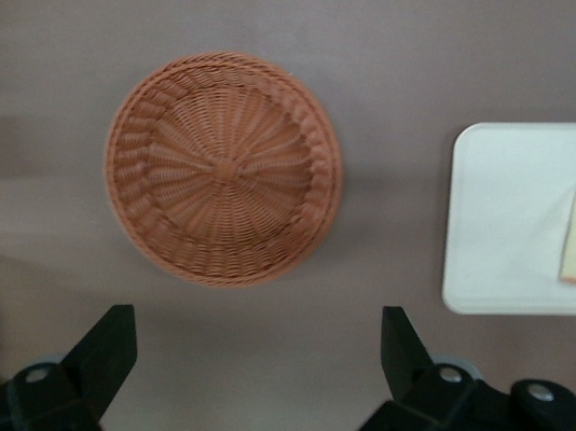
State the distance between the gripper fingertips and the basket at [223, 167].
Approx. 39.9 cm
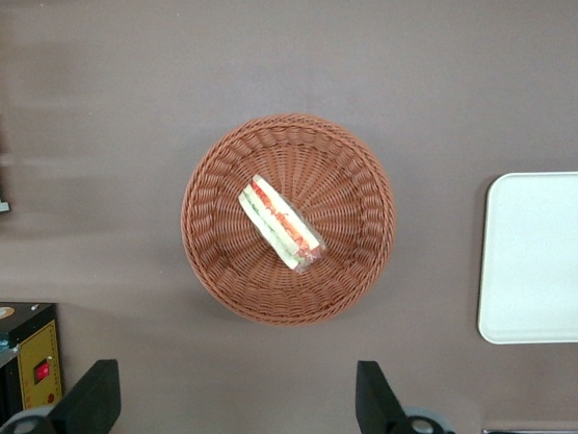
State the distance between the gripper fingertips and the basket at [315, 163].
Approx. 44.9 cm
